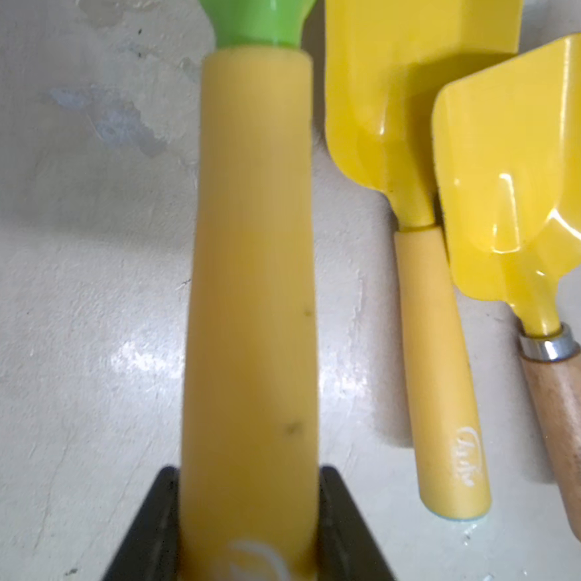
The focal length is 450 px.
Query: Tell me how long the yellow handle at (454, 492) is, end to end.
(A) 9.9 centimeters (B) 5.3 centimeters
Result: (A) 9.9 centimeters
Query: Does the yellow handle at (454, 492) measure less than 5 centimeters from side to side?
(A) No (B) Yes
Result: (B) Yes
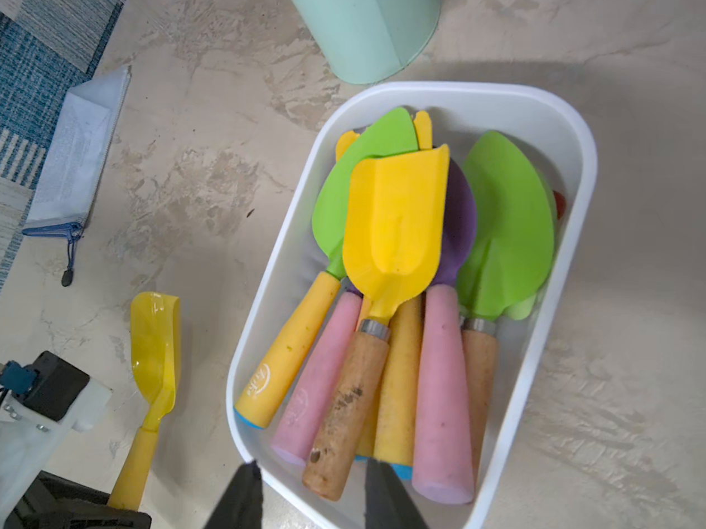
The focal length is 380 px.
Query: Tell me how long the yellow shovel blade at (397, 185) is, end to end.
(A) 9.9 centimeters (B) 2.2 centimeters (C) 4.7 centimeters
Result: (A) 9.9 centimeters
